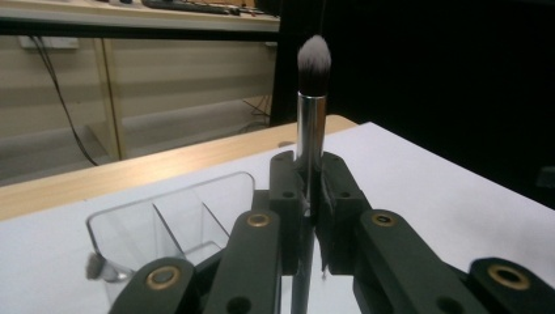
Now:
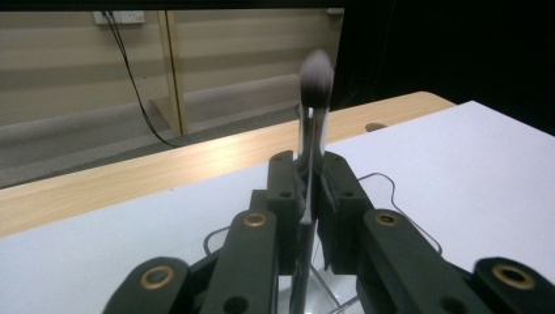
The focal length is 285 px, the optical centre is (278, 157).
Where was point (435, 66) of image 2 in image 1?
[357, 93]
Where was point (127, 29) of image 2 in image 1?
[58, 53]
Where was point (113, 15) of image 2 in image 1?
[42, 39]
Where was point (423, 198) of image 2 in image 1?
hidden
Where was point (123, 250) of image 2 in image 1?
[27, 254]
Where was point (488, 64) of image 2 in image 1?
[396, 92]
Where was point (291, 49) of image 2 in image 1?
[232, 76]
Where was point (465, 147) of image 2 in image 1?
[357, 158]
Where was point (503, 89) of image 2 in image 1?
[409, 113]
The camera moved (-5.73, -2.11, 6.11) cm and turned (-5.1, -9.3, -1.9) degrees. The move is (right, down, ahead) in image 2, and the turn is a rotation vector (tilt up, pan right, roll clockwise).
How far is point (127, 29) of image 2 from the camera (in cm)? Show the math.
In image 1: (58, 53)
Lens distortion: small
Without the rotation = (58, 53) rotated by (5.1, 9.3, 1.9) degrees = (122, 29)
Shift in x = 122 - 127 = -5 px, too small to triangulate
Depth: about 110.9 cm
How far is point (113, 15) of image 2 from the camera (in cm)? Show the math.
In image 1: (42, 39)
Lens distortion: small
Without the rotation = (42, 39) rotated by (5.1, 9.3, 1.9) degrees = (108, 16)
Shift in x = 108 - 113 = -5 px, too small to triangulate
Depth: about 104.9 cm
